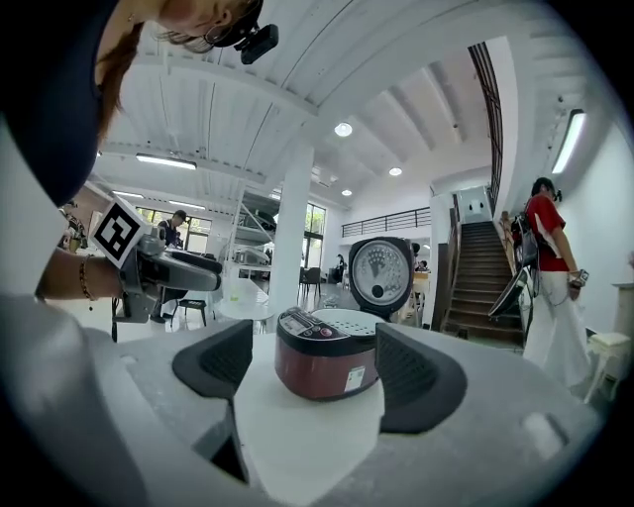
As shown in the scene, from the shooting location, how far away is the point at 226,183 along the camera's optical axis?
11.069ft

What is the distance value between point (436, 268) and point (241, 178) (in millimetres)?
3809

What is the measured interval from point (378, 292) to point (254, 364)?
0.50 meters

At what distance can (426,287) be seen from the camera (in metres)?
1.98

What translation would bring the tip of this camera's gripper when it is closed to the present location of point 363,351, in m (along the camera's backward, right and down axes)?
(-0.158, 0.109, 0.156)

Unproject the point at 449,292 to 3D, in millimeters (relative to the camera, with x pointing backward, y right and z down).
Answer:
(-1723, 2023, 638)

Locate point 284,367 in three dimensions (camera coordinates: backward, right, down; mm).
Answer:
(-277, -63, 262)

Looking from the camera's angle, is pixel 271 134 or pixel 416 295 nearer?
pixel 271 134

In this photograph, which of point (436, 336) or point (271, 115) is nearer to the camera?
point (436, 336)

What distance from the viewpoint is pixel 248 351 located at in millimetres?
78

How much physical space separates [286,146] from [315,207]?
18.331ft

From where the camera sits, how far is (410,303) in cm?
219.5

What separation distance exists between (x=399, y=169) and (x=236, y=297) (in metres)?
6.76

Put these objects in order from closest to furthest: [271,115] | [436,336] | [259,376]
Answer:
[436,336] < [259,376] < [271,115]

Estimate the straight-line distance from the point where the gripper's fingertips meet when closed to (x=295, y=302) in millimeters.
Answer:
1471

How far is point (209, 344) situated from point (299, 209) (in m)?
1.61

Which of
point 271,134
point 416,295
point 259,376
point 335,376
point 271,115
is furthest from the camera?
point 416,295

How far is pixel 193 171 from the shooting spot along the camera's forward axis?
2704 millimetres

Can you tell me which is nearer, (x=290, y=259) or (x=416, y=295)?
(x=290, y=259)

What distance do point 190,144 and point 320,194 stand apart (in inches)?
234.90

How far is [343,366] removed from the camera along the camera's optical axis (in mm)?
247

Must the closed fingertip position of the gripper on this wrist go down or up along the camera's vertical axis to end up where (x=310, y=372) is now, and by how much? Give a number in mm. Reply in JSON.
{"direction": "down", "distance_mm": 190}

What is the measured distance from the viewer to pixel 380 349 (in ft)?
0.24

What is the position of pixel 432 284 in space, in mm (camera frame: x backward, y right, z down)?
(-1815, 1741, 511)

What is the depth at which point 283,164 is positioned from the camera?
87.13 inches

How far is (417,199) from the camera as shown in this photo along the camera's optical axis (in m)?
5.05

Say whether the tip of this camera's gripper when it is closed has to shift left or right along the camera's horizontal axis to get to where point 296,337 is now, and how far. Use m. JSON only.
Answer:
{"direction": "left", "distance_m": 0.026}
